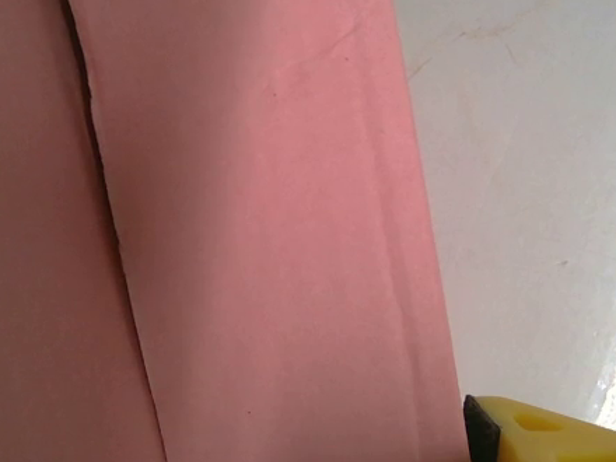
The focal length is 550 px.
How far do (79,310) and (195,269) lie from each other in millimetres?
13

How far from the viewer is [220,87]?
0.063 m

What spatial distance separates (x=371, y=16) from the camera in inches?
2.55

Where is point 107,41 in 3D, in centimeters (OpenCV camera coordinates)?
(-2.3, -2.1, 6.2)

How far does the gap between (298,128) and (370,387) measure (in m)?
0.033

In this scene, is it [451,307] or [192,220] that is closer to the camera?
[192,220]

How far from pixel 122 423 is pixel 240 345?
0.016 meters

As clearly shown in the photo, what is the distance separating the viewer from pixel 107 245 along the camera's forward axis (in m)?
0.064

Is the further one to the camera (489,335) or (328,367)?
(489,335)

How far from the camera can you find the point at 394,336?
67mm

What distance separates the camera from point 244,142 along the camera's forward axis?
0.210ft

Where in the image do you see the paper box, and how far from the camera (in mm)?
(255, 235), 65 mm

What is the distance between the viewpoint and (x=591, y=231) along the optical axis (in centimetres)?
16.5

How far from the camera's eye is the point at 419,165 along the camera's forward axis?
67 millimetres

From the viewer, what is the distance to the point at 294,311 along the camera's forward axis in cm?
6.6

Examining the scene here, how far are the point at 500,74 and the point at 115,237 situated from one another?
0.136 meters

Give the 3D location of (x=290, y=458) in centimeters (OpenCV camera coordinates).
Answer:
(-0.2, 2.8, 6.7)

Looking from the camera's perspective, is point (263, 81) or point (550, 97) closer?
point (263, 81)
